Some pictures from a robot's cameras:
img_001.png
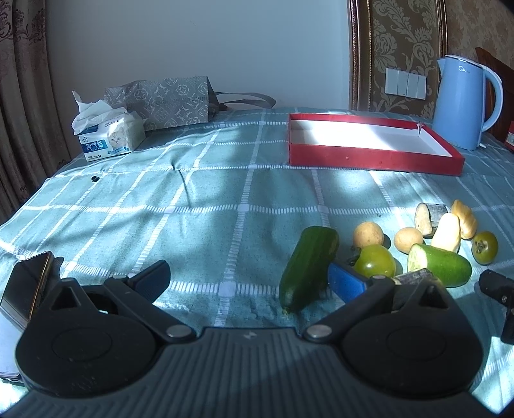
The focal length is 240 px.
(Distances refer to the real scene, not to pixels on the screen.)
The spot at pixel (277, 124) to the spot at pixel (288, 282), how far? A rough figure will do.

0.42 m.

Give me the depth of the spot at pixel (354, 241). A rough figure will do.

0.20 m.

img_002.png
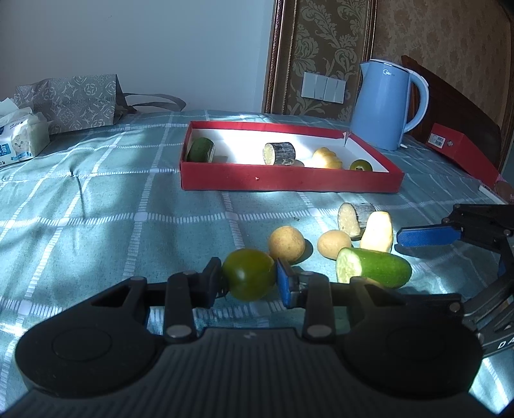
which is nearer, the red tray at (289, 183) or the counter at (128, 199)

The counter.

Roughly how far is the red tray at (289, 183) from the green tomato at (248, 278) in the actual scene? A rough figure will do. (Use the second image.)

0.17 m.

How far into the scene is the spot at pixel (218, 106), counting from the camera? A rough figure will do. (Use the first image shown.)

0.63 m.

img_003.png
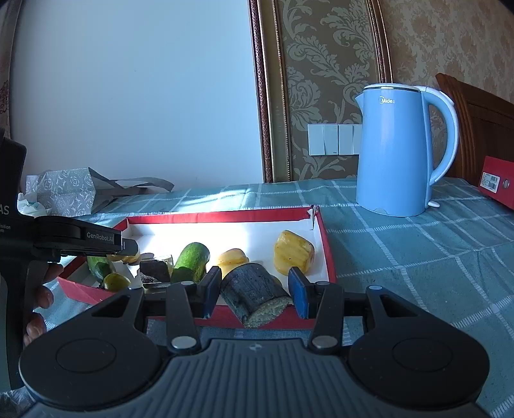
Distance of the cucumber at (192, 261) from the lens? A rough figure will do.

0.24 m.

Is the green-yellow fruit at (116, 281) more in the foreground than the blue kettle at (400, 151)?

Yes.

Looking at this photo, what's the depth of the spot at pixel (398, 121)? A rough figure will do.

0.33 m.

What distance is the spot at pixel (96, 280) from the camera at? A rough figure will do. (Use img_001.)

0.19 m.

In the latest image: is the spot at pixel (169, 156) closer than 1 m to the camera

Yes.

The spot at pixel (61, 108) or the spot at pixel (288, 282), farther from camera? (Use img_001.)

The spot at pixel (61, 108).

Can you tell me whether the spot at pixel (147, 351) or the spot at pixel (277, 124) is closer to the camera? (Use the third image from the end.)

The spot at pixel (147, 351).

